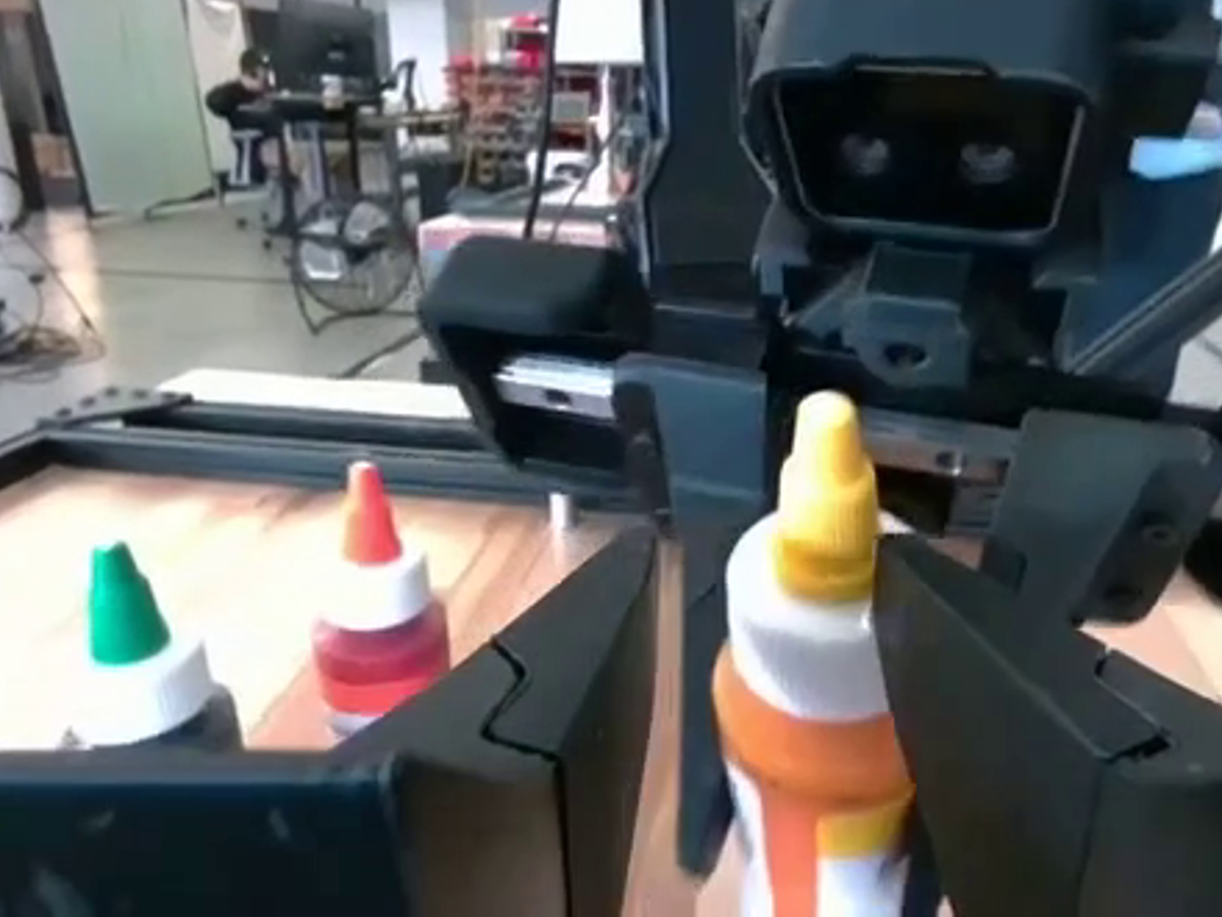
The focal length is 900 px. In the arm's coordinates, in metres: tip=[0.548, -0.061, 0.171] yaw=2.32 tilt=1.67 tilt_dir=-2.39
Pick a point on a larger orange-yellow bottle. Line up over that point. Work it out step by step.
Larger orange-yellow bottle: at (815, 762)
Going straight down, the gripper lands at: (783, 581)
Offset right in the image ≈ 0.005 m
Offset up in the image ≈ -0.006 m
Image right, in the arm's axes = (cos(yaw), sin(yaw)) = (cos(2.32), sin(2.32)) = (-0.681, 0.732)
Image up, in the arm's axes = (-sin(yaw), cos(yaw)) = (-0.732, -0.681)
Move = offset right * image right + offset up * image up = 0.005 * (-0.681, 0.732) + (-0.006) * (-0.732, -0.681) = (0.001, 0.008) m
Target = tip + move = (0.548, -0.061) + (0.001, 0.008) = (0.549, -0.053) m
Distance to move = sqrt(0.001^2 + 0.008^2) = 0.008 m
Lined up to begin with (within 0.02 m)? 0.008 < 0.02, so yes
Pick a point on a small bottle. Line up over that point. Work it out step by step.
Small bottle: at (381, 615)
Going straight down, the gripper lands at: (783, 581)
Offset right in the image ≈ -0.086 m
Offset up in the image ≈ 0.102 m (measured in the arm's xy plane; from this camera angle, the point appears below the landing spot)
Image right, in the arm's axes = (cos(yaw), sin(yaw)) = (cos(2.32), sin(2.32)) = (-0.681, 0.732)
Image up, in the arm's axes = (-sin(yaw), cos(yaw)) = (-0.732, -0.681)
Move = offset right * image right + offset up * image up = -0.086 * (-0.681, 0.732) + 0.102 * (-0.732, -0.681) = (-0.016, -0.132) m
Target = tip + move = (0.548, -0.061) + (-0.016, -0.132) = (0.532, -0.193) m
Distance to move = sqrt((-0.016)^2 + (-0.132)^2) = 0.133 m
Lined up to begin with (within 0.02 m)? 0.133 >= 0.02, so no
